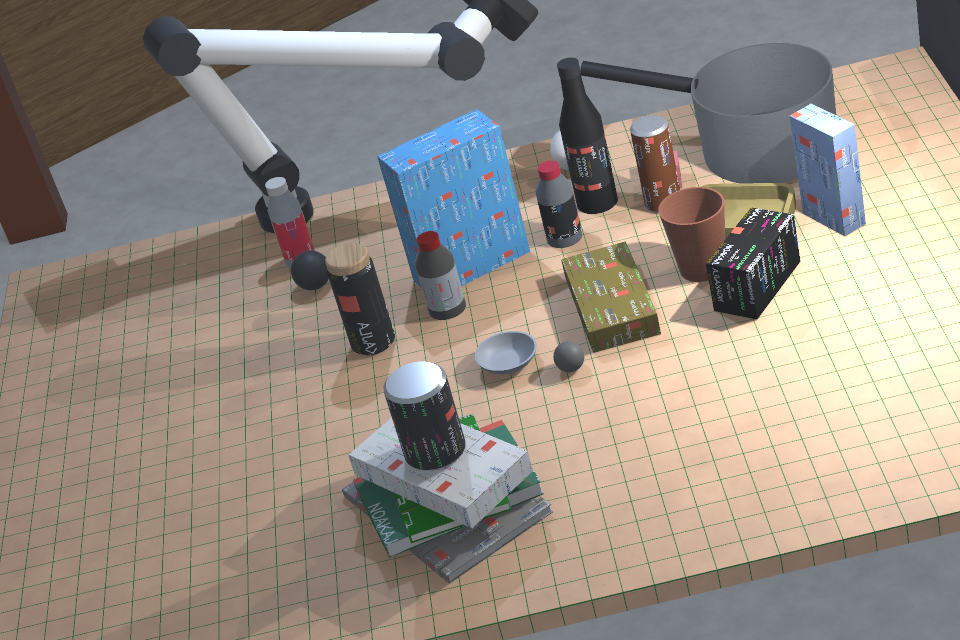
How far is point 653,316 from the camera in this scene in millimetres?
2383

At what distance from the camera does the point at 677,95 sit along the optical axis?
4.493 metres

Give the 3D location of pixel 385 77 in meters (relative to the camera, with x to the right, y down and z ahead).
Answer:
(-0.248, -0.637, 4.888)

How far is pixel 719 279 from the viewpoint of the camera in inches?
93.50

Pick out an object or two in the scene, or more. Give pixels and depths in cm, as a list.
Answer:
- pot (745, 94): 275.1 cm
- box (448, 485): 213.3 cm

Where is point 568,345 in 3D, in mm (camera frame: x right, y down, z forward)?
(112, 32, 2359)

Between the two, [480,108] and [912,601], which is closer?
[912,601]

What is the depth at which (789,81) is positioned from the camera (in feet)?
8.953

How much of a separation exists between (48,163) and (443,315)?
262.8 centimetres

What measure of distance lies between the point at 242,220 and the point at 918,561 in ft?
4.127

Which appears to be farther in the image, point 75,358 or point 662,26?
point 662,26

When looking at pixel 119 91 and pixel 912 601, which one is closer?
pixel 912 601

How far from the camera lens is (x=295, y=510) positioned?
2.279 metres

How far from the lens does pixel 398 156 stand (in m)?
2.486

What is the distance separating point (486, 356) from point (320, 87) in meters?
2.616

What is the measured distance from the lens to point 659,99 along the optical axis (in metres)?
4.497

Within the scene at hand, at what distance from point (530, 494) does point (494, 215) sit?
1.688 ft

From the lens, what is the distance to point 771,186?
2.574 meters
